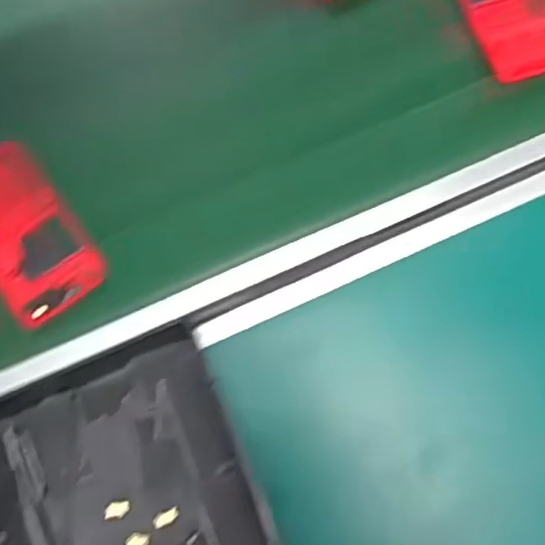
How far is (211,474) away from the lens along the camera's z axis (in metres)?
0.367

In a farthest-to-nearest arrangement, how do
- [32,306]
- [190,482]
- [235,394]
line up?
[235,394]
[32,306]
[190,482]

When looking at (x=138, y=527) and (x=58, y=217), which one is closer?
(x=138, y=527)

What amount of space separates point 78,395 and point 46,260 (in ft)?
0.320

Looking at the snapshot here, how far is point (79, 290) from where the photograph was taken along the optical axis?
440 millimetres

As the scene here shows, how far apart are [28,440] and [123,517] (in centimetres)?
7.1

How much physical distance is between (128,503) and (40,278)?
15.4 centimetres

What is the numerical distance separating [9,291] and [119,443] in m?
0.124

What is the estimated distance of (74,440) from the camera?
15.35 inches

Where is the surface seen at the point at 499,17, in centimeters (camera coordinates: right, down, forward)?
(16.3, -18.3, 46.2)

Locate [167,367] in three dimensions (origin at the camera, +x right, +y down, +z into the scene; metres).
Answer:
(-0.061, 0.055, 0.387)

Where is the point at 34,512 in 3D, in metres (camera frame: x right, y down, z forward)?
(-0.133, 0.135, 0.377)

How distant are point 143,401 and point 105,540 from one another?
0.254 feet

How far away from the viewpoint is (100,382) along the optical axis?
391 mm

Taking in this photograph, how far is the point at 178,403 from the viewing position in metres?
0.377

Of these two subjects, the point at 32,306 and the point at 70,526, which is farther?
the point at 32,306

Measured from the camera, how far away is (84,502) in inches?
15.02

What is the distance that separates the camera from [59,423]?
38.9cm

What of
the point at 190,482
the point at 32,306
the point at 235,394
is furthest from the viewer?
the point at 235,394

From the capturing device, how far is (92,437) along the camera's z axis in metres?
0.392

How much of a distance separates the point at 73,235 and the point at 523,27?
346 millimetres

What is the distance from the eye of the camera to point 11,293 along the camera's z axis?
42.8 centimetres

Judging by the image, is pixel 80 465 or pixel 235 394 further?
pixel 235 394
